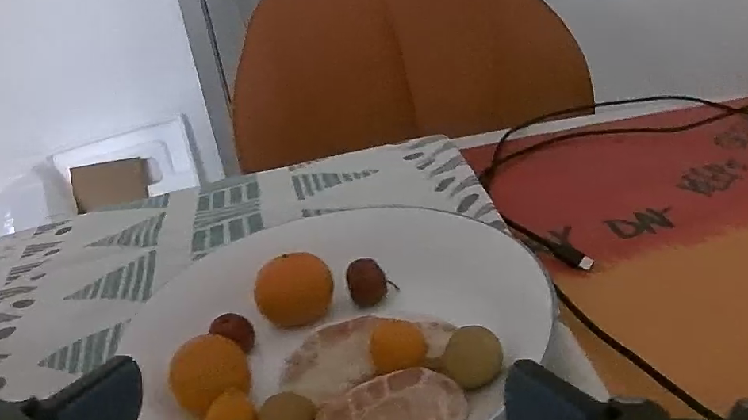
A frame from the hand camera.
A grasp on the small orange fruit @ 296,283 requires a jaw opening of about 1.6 in.
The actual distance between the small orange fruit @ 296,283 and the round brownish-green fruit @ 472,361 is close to 4.3 in.
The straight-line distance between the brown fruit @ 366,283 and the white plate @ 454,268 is 1.9 in.
